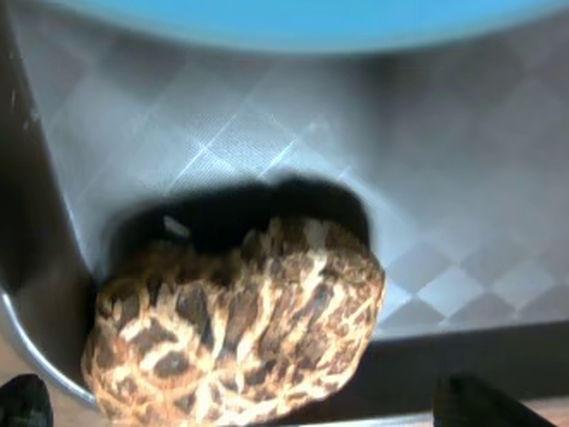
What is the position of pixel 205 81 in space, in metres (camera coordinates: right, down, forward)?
(-0.014, -0.024, 0.099)

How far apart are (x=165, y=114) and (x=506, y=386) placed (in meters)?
0.104

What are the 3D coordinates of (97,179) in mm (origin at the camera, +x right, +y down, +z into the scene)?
(-37, -7, 107)

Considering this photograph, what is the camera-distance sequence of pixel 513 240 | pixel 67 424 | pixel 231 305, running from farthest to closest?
pixel 67 424
pixel 513 240
pixel 231 305

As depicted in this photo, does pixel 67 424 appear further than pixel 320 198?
Yes

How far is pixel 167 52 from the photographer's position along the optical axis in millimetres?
95

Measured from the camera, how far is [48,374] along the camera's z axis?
0.114m

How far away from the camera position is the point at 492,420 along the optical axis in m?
0.079

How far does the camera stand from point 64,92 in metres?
0.096

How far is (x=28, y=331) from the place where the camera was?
0.354ft

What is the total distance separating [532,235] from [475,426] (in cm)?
5.9

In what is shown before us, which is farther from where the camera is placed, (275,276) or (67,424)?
(67,424)

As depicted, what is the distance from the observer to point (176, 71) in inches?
3.82

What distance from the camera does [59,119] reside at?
0.324ft

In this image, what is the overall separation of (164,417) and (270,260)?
38 mm

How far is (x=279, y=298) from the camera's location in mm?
104

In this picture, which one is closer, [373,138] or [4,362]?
[373,138]

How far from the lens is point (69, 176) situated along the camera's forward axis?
10.6cm

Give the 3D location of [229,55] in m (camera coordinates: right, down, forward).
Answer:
(-0.010, -0.028, 0.097)

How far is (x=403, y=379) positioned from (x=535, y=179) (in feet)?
0.183

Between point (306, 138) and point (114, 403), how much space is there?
65mm

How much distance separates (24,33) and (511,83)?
0.088 meters

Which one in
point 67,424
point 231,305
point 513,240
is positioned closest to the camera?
point 231,305
